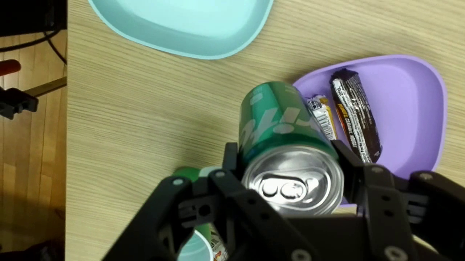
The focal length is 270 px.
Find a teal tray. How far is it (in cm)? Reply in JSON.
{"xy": [189, 29], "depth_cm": 28.9}
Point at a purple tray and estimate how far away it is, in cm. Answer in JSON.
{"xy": [405, 94], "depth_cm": 30.9}
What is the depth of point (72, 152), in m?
0.363
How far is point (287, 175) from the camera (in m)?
0.135
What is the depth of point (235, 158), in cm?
14.7
